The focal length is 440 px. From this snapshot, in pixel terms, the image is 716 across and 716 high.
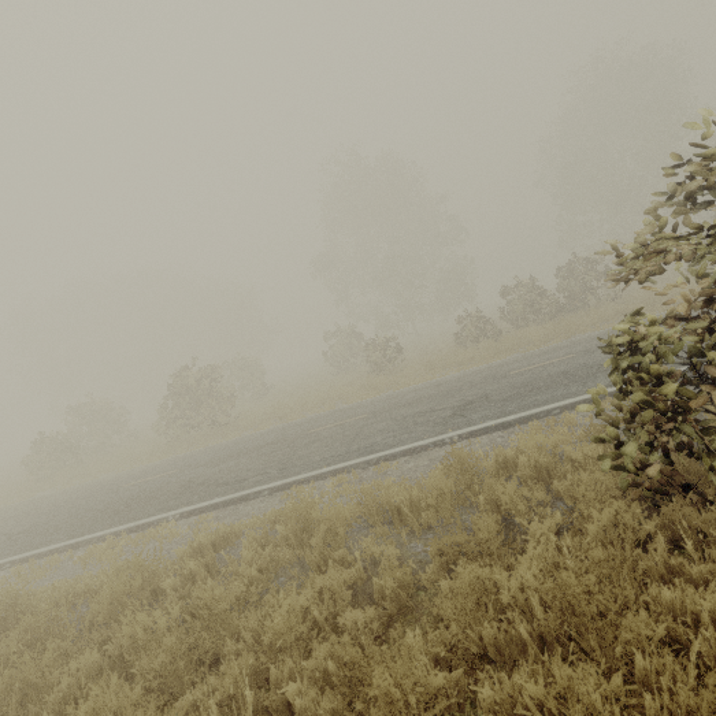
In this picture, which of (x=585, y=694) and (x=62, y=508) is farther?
(x=62, y=508)

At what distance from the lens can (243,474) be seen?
10.4 meters

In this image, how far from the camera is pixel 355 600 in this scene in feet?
16.0

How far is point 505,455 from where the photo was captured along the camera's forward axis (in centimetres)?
630

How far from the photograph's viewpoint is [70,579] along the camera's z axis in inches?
291

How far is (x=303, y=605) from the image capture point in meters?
4.59

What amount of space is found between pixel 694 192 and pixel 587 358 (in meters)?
7.34

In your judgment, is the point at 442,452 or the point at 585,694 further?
the point at 442,452

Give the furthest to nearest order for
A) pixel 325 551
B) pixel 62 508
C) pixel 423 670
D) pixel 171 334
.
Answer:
pixel 171 334 > pixel 62 508 > pixel 325 551 > pixel 423 670

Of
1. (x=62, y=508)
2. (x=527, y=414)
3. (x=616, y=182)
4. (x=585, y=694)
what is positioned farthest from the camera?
(x=616, y=182)

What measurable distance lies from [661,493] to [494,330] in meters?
16.8

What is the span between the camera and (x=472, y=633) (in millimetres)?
3551

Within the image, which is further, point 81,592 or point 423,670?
point 81,592

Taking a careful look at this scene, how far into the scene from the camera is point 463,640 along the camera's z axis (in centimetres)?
341

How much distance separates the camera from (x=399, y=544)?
551 cm

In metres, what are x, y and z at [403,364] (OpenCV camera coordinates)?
(2.29, 0.29, 22.18)

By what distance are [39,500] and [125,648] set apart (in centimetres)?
1468
